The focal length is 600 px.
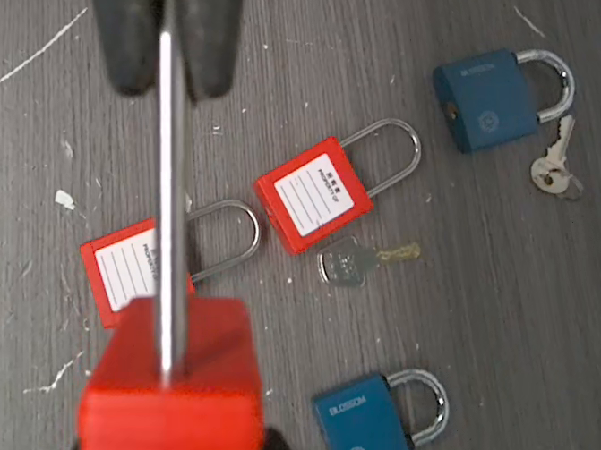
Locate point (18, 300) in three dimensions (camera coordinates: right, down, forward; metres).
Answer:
(-0.139, 0.035, 0.285)

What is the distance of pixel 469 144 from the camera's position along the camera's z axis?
12.91 inches

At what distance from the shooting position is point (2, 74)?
0.288 m

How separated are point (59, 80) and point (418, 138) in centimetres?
19.1

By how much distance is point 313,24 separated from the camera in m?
0.327

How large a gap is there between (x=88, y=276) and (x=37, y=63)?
0.108m

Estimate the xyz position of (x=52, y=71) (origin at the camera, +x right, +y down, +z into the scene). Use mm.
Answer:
(-132, -75, 294)

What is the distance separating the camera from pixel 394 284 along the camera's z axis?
328 mm

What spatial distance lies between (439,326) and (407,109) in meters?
0.105

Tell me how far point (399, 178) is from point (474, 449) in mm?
125

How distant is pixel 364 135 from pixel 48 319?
183mm

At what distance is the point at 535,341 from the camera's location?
1.124ft

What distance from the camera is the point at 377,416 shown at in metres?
0.307

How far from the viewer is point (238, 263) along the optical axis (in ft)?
1.018

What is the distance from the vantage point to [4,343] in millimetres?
283

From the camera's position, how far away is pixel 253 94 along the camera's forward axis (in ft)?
1.040

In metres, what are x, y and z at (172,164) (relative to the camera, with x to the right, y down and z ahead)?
(-0.016, -0.007, 0.071)

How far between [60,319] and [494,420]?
0.216m
